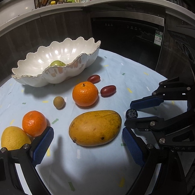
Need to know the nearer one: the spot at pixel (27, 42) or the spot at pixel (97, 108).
spot at pixel (97, 108)
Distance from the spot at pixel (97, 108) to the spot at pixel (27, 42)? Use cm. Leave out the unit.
66.5
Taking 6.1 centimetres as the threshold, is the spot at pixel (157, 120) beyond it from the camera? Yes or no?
Yes.
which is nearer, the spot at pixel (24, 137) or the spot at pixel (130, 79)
spot at pixel (24, 137)
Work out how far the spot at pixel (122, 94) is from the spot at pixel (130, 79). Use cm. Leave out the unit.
5.7
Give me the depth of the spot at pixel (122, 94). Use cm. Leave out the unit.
18.4
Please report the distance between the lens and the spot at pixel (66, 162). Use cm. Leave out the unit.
9.8
